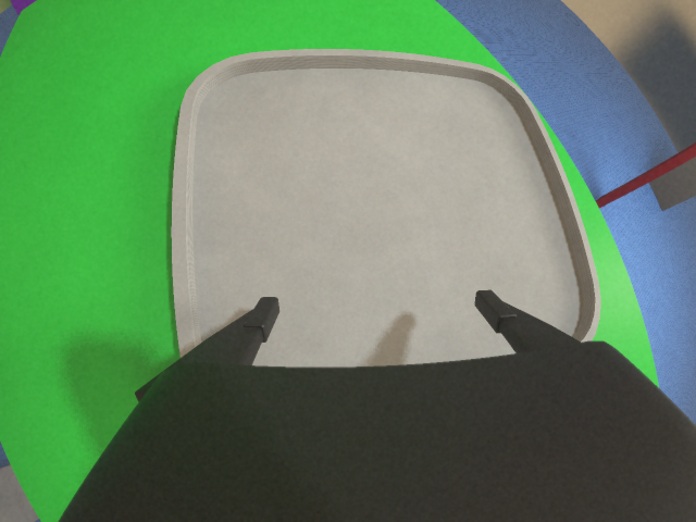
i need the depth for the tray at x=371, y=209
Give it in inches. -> 6.7 inches from the camera.
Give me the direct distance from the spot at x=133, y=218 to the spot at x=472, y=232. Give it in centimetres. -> About 20.0 centimetres.
